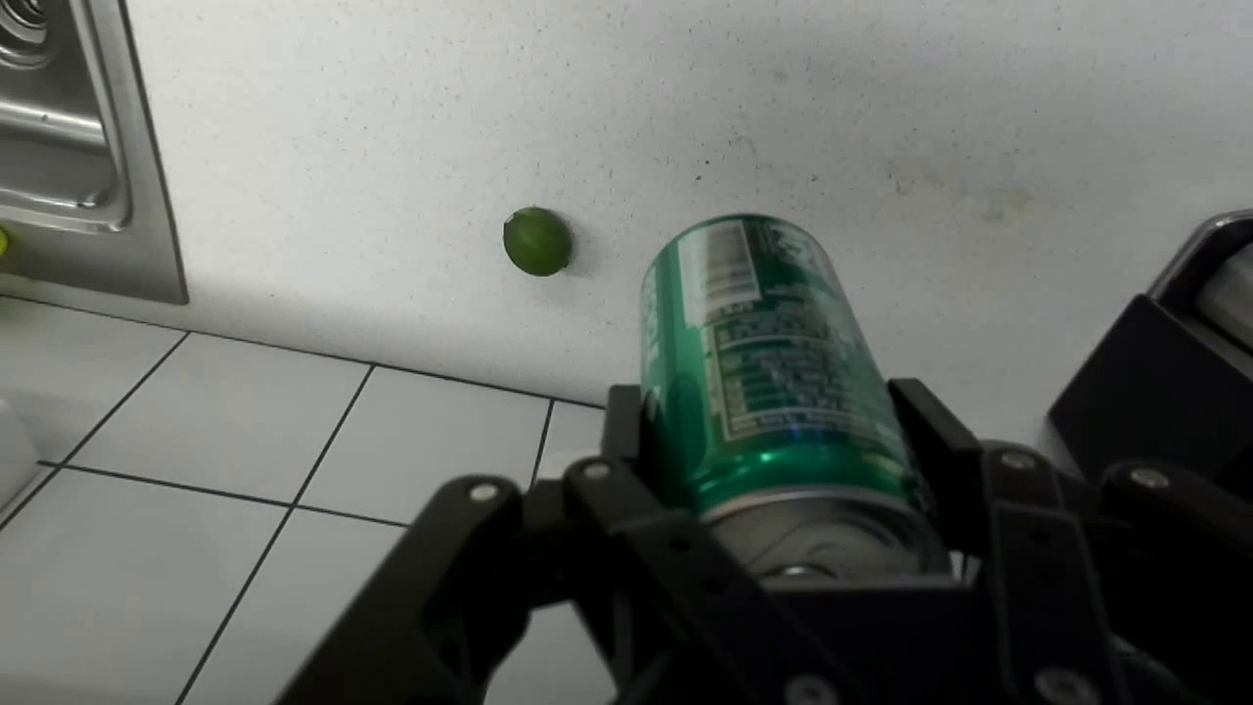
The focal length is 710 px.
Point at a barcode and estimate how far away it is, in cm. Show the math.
Position in the image: (716, 258)
Edge pixels: (682, 280), (752, 263)
Size in pixels = √((752 − 682)² + (280 − 263)²) = 72 px
True size ≈ 1.7 cm
Distance from the camera = focal length × true size ÷ size in pixels = 710 × 1.7 ÷ 72 = 16.8 cm
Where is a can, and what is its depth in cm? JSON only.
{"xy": [780, 451], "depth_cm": 12.4}
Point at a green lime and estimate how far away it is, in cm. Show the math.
Position in the image: (536, 233)
Edge pixels: (503, 241), (571, 241)
Size in pixels = 571 − 503 = 68 px
True size ≈ 6.1 cm
Distance from the camera = focal length × true size ÷ size in pixels = 710 × 6.1 ÷ 68 = 63.7 cm
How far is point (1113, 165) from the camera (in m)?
0.610
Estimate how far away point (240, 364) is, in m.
0.759
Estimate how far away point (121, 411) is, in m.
0.683
